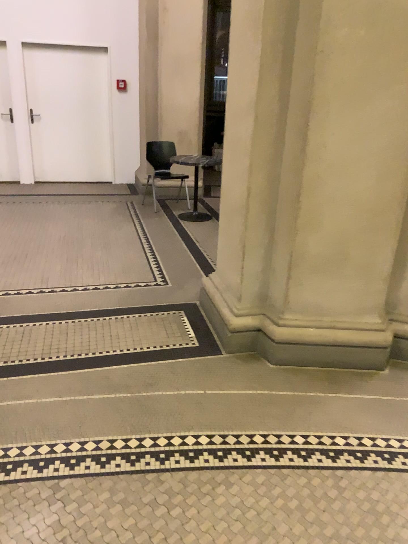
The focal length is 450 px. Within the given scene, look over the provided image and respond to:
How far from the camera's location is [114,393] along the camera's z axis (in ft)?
7.58

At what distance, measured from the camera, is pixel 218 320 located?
2928 millimetres

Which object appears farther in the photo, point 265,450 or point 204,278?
point 204,278

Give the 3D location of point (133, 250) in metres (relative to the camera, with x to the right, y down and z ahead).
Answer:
(-0.66, -0.15, 4.33)

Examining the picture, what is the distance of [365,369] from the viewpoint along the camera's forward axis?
2.63 m

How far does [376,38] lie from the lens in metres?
2.10

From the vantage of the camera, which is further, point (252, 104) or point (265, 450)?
point (252, 104)

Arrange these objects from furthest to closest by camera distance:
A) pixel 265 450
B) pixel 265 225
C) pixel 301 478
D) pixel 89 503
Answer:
pixel 265 225 → pixel 265 450 → pixel 301 478 → pixel 89 503

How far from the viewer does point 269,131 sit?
2.44 m

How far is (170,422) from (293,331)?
0.89 m

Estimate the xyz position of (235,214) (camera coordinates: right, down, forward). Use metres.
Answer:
(0.19, -0.30, 2.61)

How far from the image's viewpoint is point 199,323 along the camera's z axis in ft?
9.98

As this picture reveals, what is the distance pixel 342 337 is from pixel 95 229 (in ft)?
10.5

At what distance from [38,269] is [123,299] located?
960 millimetres

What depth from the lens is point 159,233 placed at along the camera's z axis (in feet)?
16.0

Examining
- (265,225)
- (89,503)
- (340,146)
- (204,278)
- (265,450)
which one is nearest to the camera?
(89,503)

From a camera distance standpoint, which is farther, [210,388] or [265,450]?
[210,388]

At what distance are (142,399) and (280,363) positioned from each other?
0.85 m

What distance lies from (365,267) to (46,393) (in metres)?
1.82

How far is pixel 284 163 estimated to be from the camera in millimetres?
2430

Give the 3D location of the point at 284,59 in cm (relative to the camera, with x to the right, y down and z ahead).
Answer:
(41, -104, 229)

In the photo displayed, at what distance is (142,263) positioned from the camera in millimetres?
4016

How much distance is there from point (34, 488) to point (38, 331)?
1.24 metres
